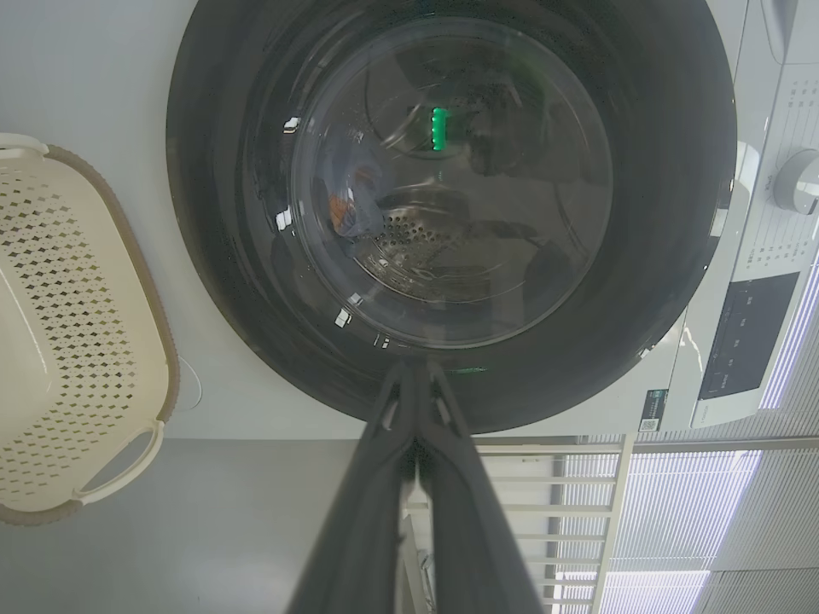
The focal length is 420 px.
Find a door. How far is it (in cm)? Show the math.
Location: (649, 212)
Endpoints: (181, 216), (712, 216)
Apparent size = 712 - 181 = 531 px
True size ≈ 46.3 cm
Depth = focal length · true size / apparent size = 420 · 46.3 / 531 = 36.6 cm
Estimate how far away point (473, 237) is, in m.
0.408
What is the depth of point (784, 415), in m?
0.690
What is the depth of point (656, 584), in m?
0.941
